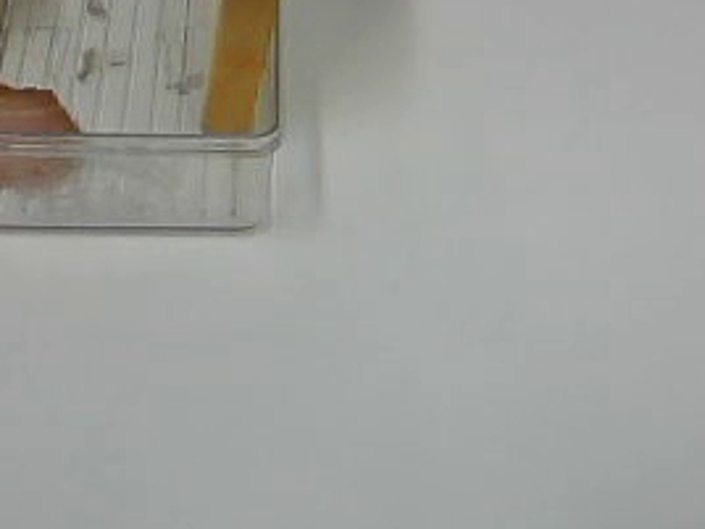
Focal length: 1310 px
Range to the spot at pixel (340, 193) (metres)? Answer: 0.486 metres
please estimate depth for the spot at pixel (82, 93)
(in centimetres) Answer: 51.6 centimetres
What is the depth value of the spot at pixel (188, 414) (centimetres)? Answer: 41.6 centimetres
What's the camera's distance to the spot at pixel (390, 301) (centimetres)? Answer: 45.2 centimetres
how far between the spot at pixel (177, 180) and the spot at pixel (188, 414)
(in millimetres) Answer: 85 millimetres
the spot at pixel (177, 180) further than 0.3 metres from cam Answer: Yes
